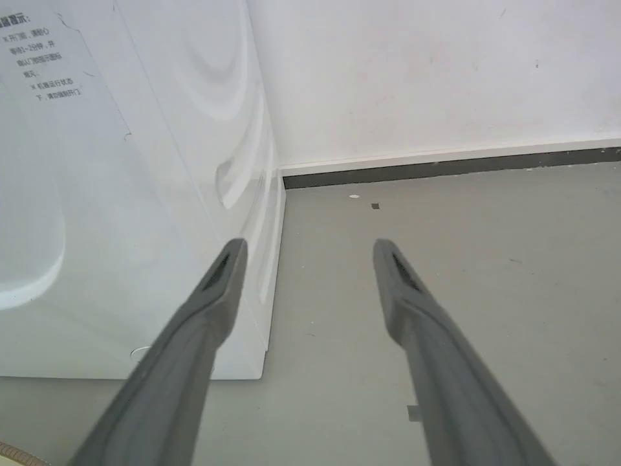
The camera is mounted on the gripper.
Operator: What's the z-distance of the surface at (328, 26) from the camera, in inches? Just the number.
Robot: 23.5
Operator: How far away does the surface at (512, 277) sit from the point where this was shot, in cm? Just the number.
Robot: 58.1
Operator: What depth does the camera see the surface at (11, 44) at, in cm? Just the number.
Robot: 16.5
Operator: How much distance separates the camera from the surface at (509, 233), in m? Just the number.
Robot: 0.657
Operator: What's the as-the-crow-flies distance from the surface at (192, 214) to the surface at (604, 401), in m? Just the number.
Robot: 0.571
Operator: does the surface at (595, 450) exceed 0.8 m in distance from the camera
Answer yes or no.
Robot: No.
